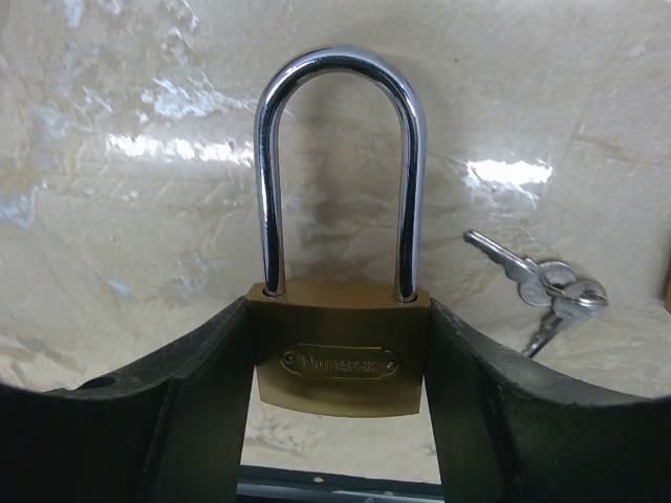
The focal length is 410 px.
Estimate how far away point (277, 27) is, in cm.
11.5
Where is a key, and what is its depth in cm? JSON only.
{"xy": [532, 277], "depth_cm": 14.6}
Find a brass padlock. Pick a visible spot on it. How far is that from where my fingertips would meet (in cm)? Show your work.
Where the fingertips would meet: at (339, 307), depth ≈ 14.9 cm
Brass padlock: at (341, 346), depth ≈ 12.8 cm
Forward = object depth - fingertip depth = 12.8 - 14.9 = -2.1 cm
Right of the fingertips ≈ 0.1 cm
Down from the fingertips ≈ 1.0 cm
Distance = √(forward² + right² + down²) = √((-2.1)² + 0.1² + 1.0²) = 2.3 cm
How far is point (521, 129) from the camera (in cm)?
12.3
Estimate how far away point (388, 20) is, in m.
0.112
